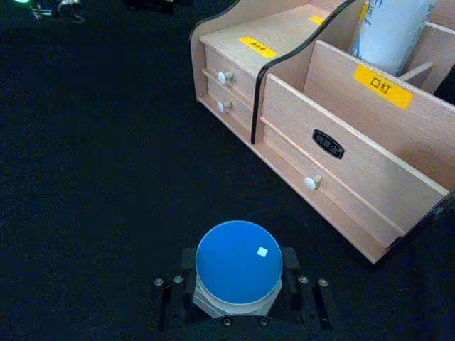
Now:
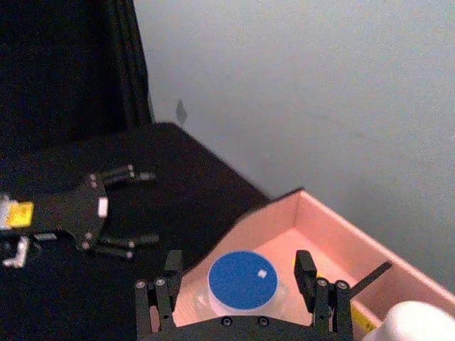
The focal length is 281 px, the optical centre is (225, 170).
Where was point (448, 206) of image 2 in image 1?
out of view
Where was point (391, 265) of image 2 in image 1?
out of view
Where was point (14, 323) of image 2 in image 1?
[69, 92]
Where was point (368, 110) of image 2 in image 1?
out of view
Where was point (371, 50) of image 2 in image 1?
out of view
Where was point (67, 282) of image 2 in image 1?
[105, 71]
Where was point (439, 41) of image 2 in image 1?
out of view
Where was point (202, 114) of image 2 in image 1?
out of view
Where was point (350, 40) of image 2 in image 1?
out of view
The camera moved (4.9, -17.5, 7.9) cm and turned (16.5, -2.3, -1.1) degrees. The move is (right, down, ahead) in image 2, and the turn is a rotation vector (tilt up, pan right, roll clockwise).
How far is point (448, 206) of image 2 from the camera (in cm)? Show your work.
Same point in image 1: out of view, so can't triangulate
Depth by eye: about 27.1 cm
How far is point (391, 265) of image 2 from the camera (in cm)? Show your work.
Same point in image 1: out of view, so can't triangulate
Depth by eye: about 22.8 cm
